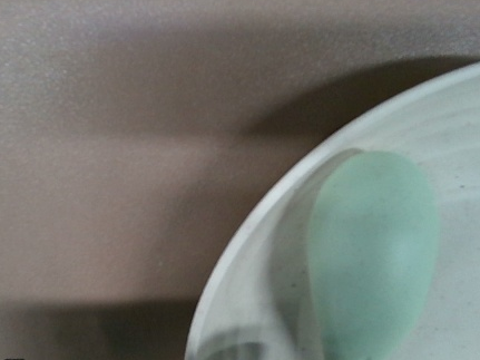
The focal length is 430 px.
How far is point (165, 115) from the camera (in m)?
0.129
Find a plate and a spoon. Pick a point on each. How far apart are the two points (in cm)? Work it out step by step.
Plate: pixel (463, 125), depth ~ 12.6 cm
Spoon: pixel (372, 231), depth ~ 13.5 cm
Difference across the image ~ 3.9 cm
Depth difference = 13.5 - 12.6 = 0.9 cm
Distance = sqrt(difference across the image**2 + depth difference**2) = sqrt(3.9**2 + 0.9**2) = 4.0 cm
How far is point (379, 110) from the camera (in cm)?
11.4
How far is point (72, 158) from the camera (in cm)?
13.4
